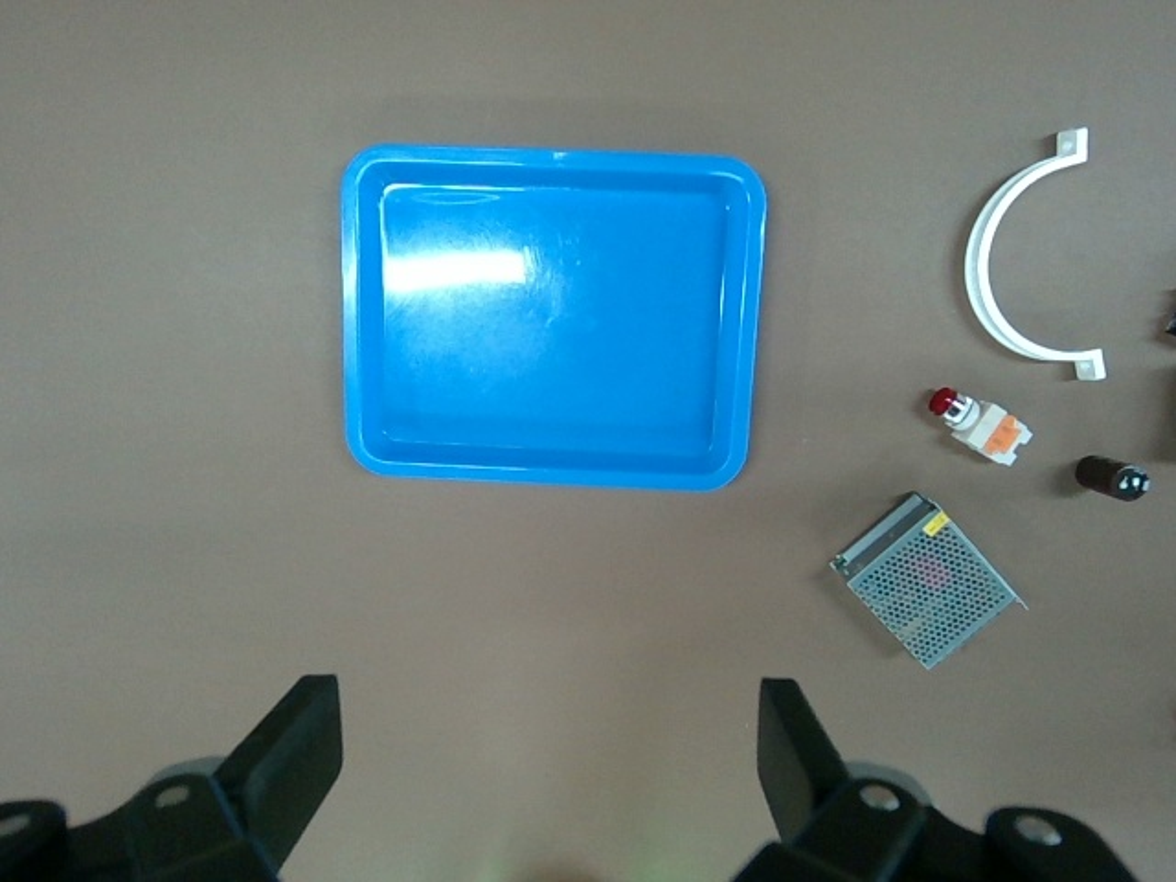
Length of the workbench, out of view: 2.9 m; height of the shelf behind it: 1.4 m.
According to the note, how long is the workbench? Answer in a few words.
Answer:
2.9 m long
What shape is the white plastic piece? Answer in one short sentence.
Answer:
It is a curved arc, like the letter C, with a small square tab at each end.
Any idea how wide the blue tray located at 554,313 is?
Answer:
about 33.5 cm
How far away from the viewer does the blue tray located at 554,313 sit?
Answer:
about 59.8 cm
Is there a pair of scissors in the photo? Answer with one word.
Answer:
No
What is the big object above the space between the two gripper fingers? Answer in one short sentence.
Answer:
It is a shallow blue tray.
